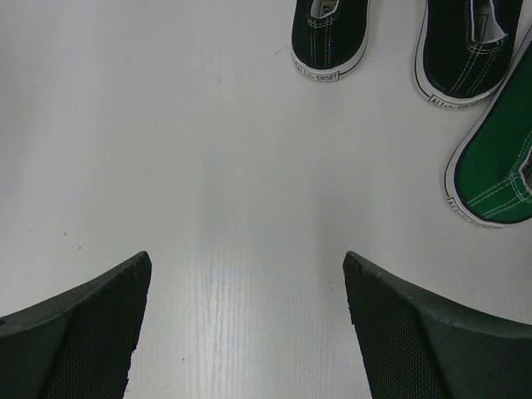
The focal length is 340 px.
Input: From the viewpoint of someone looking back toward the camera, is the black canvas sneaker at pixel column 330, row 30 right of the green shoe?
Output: Yes.
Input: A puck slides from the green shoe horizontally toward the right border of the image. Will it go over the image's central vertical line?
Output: No.
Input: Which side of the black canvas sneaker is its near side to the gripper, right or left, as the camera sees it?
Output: Left.
